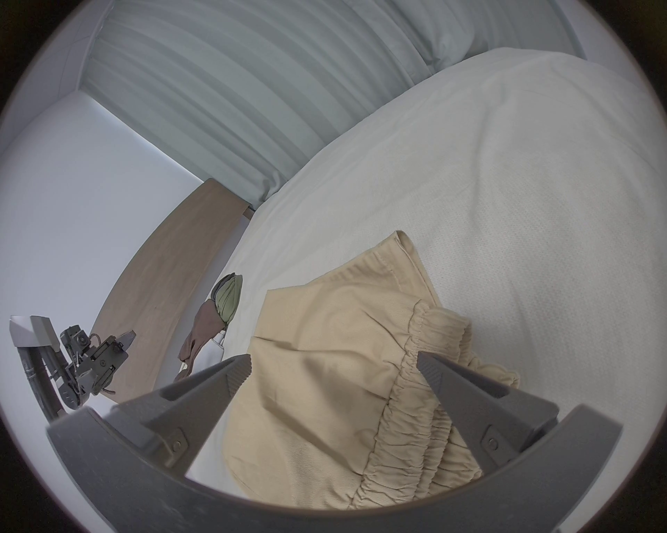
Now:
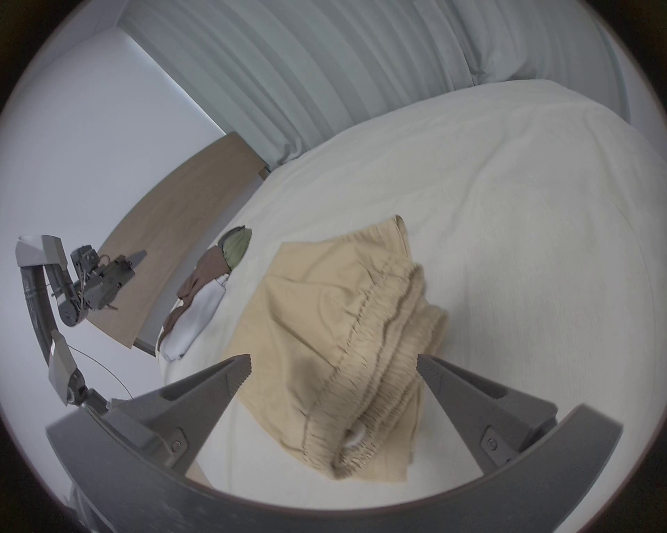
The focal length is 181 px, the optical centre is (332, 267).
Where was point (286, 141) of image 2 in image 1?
[264, 177]
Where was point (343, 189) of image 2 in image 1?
[327, 213]
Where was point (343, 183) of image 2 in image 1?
[325, 206]
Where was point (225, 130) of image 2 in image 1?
[202, 178]
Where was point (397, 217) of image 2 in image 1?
[398, 232]
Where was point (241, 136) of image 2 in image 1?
[219, 181]
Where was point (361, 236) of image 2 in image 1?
[357, 269]
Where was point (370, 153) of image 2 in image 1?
[347, 167]
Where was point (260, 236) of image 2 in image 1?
[250, 282]
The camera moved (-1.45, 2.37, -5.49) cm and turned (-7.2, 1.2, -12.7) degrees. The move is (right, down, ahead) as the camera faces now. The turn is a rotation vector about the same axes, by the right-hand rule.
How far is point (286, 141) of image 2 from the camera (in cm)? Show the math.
Same point in image 1: (264, 177)
Lens distortion: too large to triangulate
Estimated depth ≈ 110.6 cm
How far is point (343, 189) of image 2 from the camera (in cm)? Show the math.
Same point in image 1: (327, 213)
Lens distortion: small
Corrected for the turn = (327, 213) rotated by (7.2, -1.2, 12.7) degrees = (338, 187)
Disparity in x = 338 − 343 = -5 px, too small to triangulate
Estimated depth ≈ 38.5 cm
